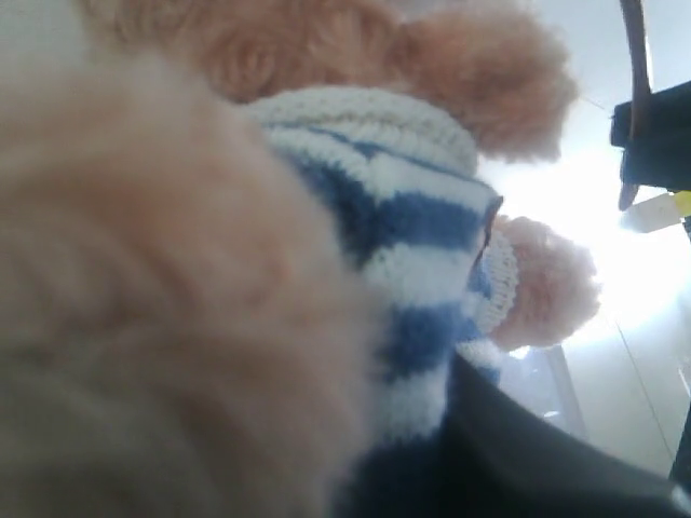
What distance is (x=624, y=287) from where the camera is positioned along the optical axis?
92.3 cm

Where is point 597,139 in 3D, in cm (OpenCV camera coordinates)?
(58.6, -22.0, 123.7)

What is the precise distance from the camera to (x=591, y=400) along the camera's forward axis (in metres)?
0.618

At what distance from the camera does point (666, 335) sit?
1.005m

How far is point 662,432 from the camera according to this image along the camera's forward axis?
2.507 ft

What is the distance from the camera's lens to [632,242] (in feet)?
3.590

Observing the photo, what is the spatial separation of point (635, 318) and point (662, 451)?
230mm

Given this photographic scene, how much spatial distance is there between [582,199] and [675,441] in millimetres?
407

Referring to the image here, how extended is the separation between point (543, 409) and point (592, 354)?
7.78 inches

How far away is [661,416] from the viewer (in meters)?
0.790

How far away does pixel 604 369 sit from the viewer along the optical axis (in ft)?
2.269

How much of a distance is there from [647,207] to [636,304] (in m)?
0.423

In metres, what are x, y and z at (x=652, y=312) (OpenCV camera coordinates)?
(0.572, 0.144, 0.994)

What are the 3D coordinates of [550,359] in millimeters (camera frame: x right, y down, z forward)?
(224, 135, 580)

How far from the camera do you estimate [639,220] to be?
122.9 centimetres

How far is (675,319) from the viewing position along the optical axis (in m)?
1.103
